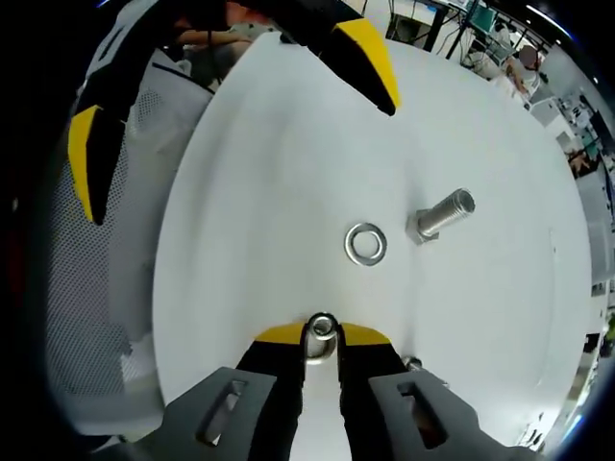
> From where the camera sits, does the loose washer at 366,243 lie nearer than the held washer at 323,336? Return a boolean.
False
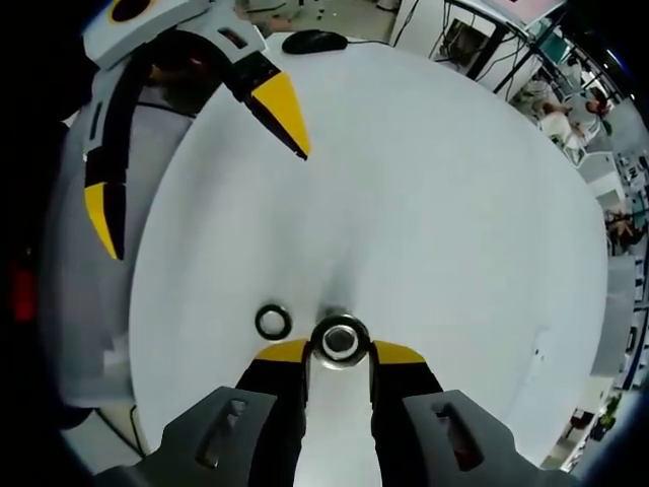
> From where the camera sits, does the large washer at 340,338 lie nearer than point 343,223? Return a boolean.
True
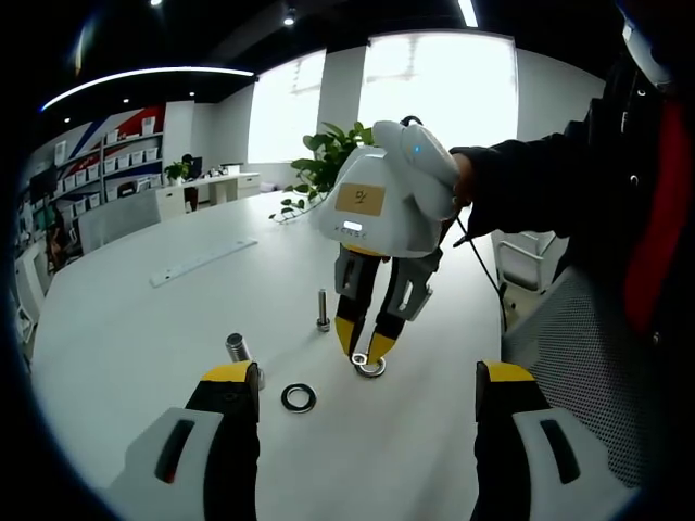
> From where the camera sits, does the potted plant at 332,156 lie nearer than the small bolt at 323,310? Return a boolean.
False
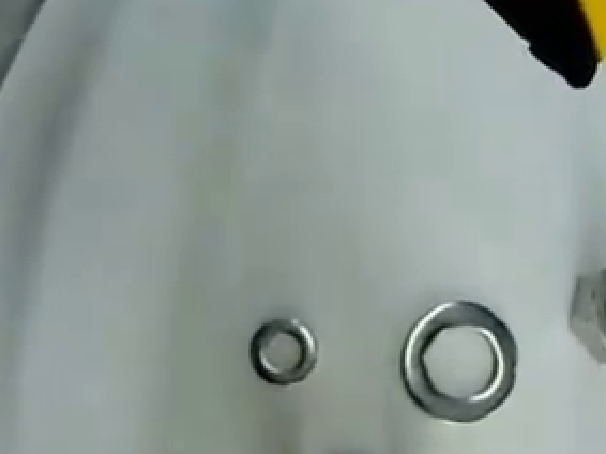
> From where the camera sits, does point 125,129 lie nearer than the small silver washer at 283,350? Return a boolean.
False
